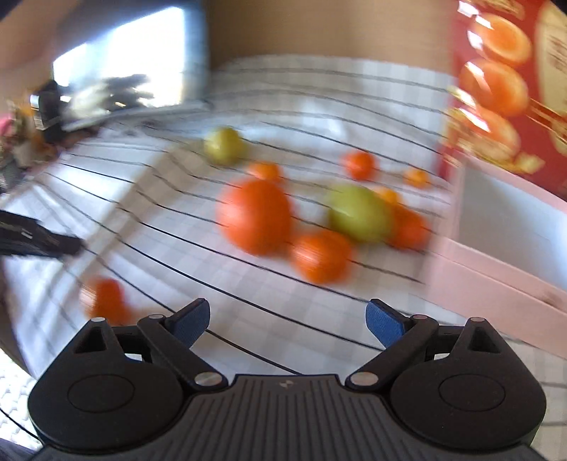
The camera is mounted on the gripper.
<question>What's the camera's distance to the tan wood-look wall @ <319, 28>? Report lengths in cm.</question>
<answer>about 35.4 centimeters</answer>
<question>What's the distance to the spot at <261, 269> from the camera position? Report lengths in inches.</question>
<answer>about 9.7 inches</answer>
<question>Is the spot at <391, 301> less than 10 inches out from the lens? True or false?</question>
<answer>true</answer>
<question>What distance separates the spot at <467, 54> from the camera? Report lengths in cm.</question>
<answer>about 22.2 centimeters</answer>
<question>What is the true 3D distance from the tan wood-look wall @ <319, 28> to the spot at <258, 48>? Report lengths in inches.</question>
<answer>about 5.1 inches</answer>
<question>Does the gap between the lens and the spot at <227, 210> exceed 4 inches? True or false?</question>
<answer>true</answer>
